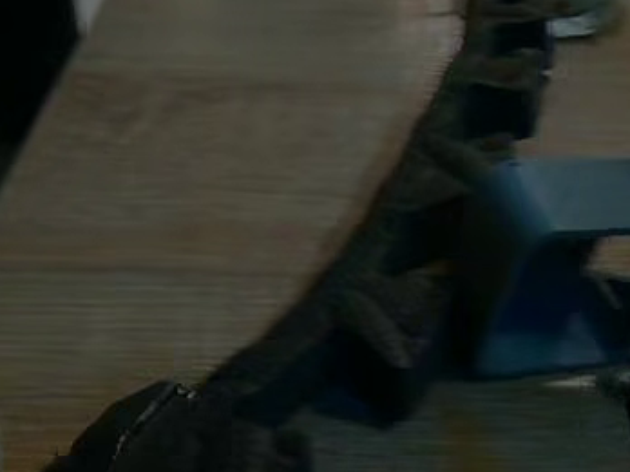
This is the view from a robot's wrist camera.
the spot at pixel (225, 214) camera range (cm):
22.7
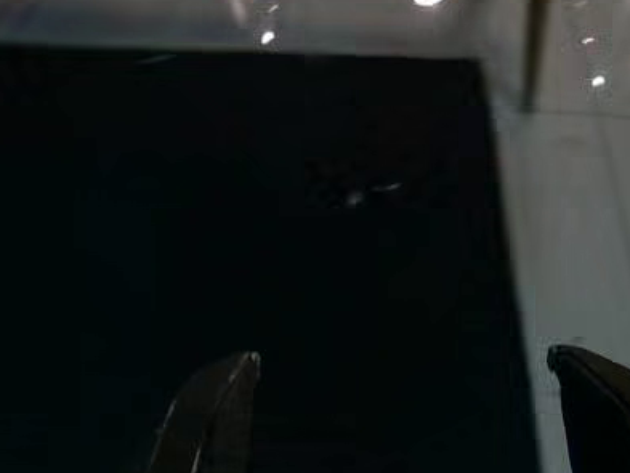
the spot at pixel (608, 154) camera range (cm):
114.9
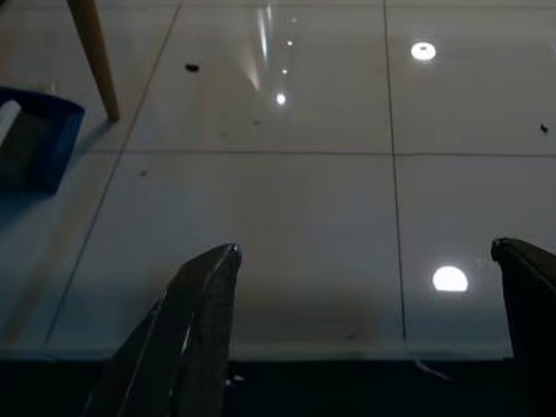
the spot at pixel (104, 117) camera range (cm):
131.9
